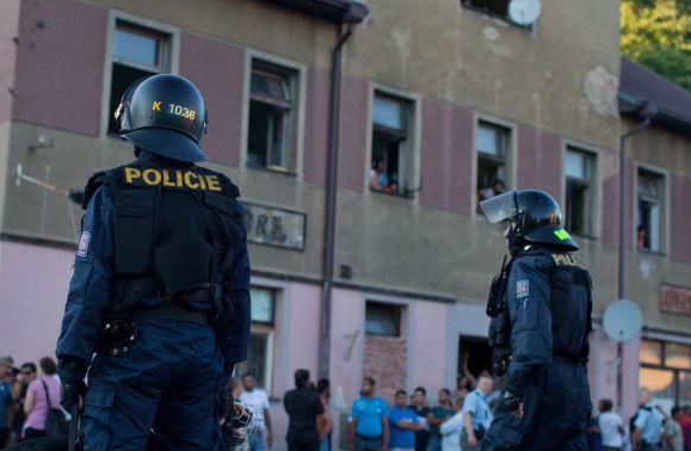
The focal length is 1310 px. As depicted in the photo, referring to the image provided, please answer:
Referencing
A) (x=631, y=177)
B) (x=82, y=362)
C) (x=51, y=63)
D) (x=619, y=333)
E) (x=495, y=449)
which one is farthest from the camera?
(x=631, y=177)

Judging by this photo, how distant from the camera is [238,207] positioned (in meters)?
4.95

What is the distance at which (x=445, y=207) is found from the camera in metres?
23.9

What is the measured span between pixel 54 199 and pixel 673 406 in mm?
15099

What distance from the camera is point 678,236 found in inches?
1140

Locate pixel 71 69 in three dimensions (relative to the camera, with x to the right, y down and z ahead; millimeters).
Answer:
(-3991, -2264, 19020)

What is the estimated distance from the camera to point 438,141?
23.9m

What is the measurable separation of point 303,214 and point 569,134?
290 inches

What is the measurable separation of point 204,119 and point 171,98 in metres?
0.16

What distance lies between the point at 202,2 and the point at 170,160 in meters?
16.2

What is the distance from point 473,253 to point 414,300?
1.90 m

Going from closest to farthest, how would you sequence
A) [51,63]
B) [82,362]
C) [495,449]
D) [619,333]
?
[82,362] → [495,449] → [51,63] → [619,333]

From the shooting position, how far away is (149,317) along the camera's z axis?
4.67 metres

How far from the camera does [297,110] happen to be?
71.9 feet

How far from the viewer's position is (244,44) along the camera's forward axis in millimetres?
21208

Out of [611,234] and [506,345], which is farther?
[611,234]

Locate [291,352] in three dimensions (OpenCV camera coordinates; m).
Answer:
(-0.87, 2.05, 21.09)

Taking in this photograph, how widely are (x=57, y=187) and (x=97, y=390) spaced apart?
1449cm

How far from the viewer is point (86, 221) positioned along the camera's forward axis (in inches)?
189

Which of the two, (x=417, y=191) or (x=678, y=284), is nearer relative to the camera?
(x=417, y=191)

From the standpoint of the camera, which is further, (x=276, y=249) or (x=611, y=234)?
(x=611, y=234)

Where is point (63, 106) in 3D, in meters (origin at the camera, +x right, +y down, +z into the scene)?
(-4.07, -1.72, 18.90)

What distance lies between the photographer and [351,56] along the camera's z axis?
22664 millimetres
